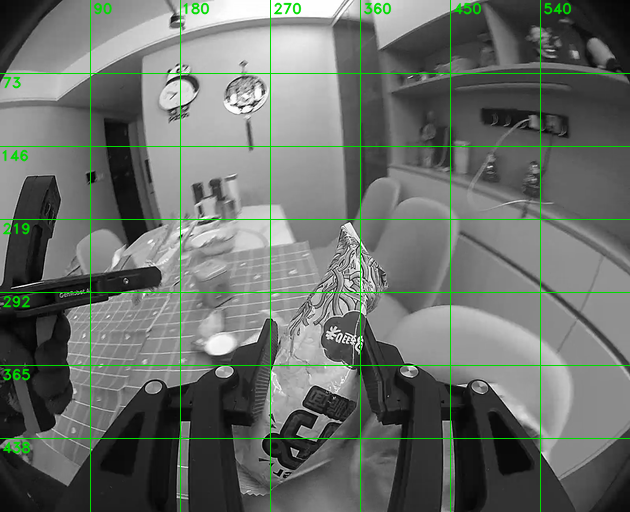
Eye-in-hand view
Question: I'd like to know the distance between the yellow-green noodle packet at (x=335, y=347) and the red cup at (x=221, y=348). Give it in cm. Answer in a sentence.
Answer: From the yellow-green noodle packet at (x=335, y=347) to the red cup at (x=221, y=348) it is 28.9 cm.

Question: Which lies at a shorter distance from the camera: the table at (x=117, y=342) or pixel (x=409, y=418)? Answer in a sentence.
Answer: When the table at (x=117, y=342) and pixel (x=409, y=418) are compared by distance to the camera, the closer is pixel (x=409, y=418).

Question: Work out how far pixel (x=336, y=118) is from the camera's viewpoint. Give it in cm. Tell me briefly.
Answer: The photo places pixel (x=336, y=118) at a depth of 191.5 cm.

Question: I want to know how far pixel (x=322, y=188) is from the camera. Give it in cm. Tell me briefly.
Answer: The range from the camera to pixel (x=322, y=188) is 220.9 cm.

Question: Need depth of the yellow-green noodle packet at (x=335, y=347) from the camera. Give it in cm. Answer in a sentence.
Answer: In this image, the depth of the yellow-green noodle packet at (x=335, y=347) is roughly 9.6 cm.

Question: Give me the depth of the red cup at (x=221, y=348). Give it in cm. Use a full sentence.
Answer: The camera's distance to the red cup at (x=221, y=348) comes out to 32.6 cm.

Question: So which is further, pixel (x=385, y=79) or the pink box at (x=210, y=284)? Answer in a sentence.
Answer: Of pixel (x=385, y=79) and the pink box at (x=210, y=284), the more remote from the camera is pixel (x=385, y=79).

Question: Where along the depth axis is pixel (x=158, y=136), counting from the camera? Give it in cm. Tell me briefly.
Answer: Pixel (x=158, y=136) sits 161.9 cm from the camera.

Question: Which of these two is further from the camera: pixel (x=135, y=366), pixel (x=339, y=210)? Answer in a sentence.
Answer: Of pixel (x=135, y=366) and pixel (x=339, y=210), the more remote from the camera is pixel (x=339, y=210).

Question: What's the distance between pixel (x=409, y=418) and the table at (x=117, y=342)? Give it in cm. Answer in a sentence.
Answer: The segment joining pixel (x=409, y=418) and the table at (x=117, y=342) has a length of 64.9 cm.

